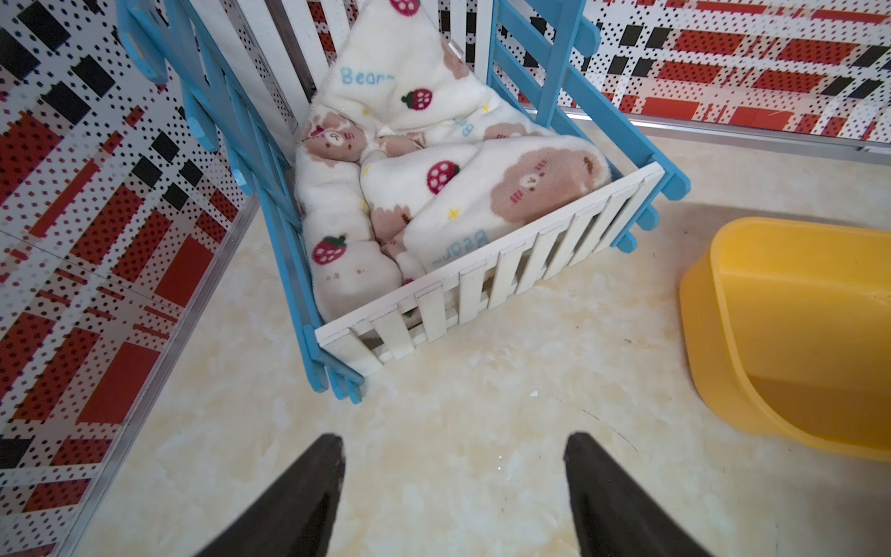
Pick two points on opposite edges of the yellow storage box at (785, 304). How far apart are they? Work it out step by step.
Real size ≈ 16.3 cm
Endpoints: (785, 220), (785, 436)
Size in pixels = 436 - 220 = 216 px
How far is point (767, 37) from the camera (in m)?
0.349
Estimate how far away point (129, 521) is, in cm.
23.6
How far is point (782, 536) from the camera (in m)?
0.225
